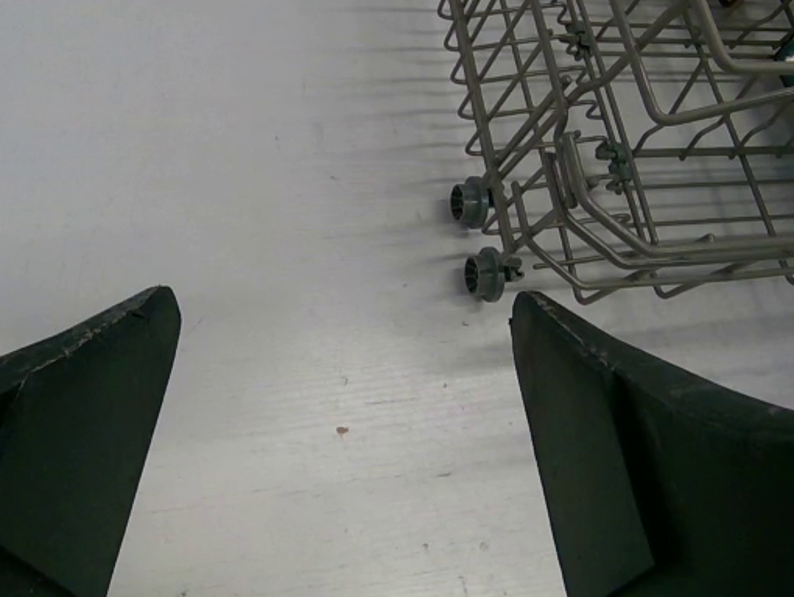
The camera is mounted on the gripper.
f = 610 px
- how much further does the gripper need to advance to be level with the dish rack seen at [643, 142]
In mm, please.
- 267 millimeters.
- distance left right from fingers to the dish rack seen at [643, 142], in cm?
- Right: 21.6 centimeters.
